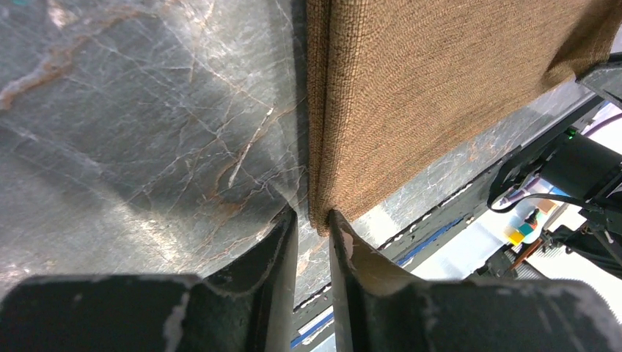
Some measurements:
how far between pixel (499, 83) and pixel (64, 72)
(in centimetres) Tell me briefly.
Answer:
Close to 20.3 cm.
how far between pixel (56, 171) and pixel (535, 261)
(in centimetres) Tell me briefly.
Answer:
Close to 455.9 cm.
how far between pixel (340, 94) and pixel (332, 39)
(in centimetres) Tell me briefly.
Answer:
Close to 1.8 cm.
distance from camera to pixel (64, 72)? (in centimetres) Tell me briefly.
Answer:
I'd say 6.5 cm.
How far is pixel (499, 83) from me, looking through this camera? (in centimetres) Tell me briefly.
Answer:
It's roughly 18.5 cm from the lens.
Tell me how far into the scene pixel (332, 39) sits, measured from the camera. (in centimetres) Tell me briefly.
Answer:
Roughly 9.4 cm from the viewpoint.
